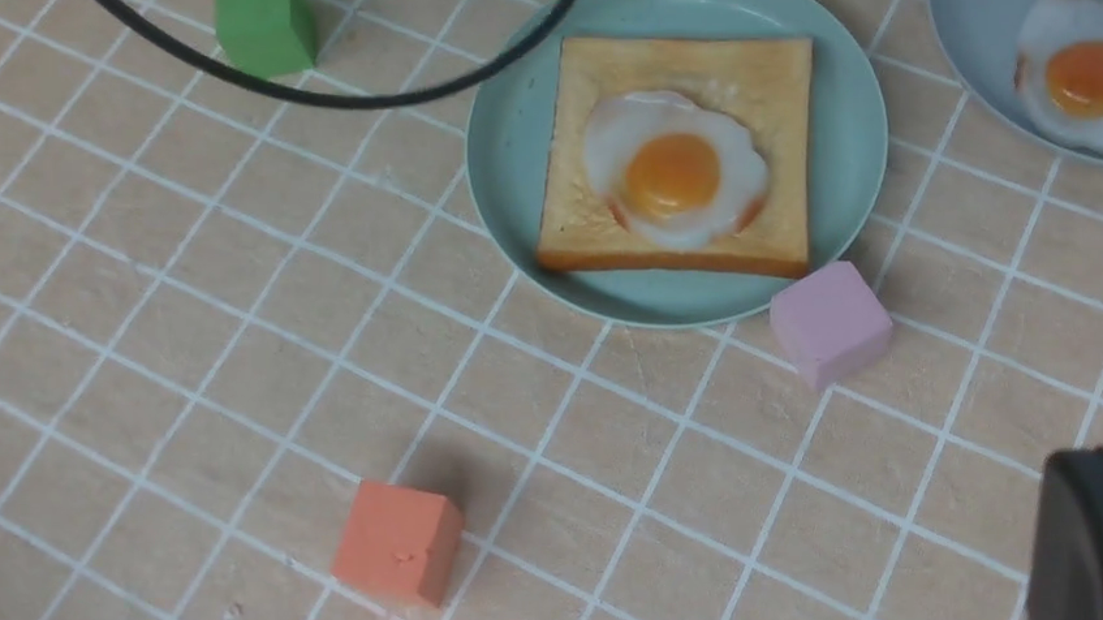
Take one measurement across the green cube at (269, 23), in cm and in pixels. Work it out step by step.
True size ~ 4.6 cm
Edges: (216, 34), (313, 15)
Apparent size = sqrt((313 - 216)**2 + (34 - 15)**2) = 99 px
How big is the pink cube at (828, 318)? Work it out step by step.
True size ~ 4.3 cm
Edges: (804, 279), (859, 370)
Apparent size = sqrt((859 - 804)**2 + (370 - 279)**2) = 106 px
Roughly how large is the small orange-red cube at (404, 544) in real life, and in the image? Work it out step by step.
True size ~ 4.3 cm
Edges: (344, 529), (454, 558)
Apparent size = sqrt((454 - 344)**2 + (558 - 529)**2) = 114 px
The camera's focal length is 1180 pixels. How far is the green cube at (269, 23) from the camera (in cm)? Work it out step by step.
Distance = focal length * true size / apparent size = 1180 * 4.6 / 99 = 54.8 cm
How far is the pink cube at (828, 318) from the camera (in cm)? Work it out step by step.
Distance = focal length * true size / apparent size = 1180 * 4.3 / 106 = 47.9 cm
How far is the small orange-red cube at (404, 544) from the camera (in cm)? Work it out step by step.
Distance = focal length * true size / apparent size = 1180 * 4.3 / 114 = 44.5 cm
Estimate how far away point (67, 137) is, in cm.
57.0
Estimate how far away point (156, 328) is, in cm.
52.2
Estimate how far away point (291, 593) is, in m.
0.467
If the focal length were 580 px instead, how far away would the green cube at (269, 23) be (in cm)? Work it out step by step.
Distance = focal length * true size / apparent size = 580 * 4.6 / 99 = 26.9 cm
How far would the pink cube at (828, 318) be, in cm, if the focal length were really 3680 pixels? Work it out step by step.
Distance = focal length * true size / apparent size = 3680 * 4.3 / 106 = 149.3 cm
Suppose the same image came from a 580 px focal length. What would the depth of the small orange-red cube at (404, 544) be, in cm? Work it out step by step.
Distance = focal length * true size / apparent size = 580 * 4.3 / 114 = 21.9 cm
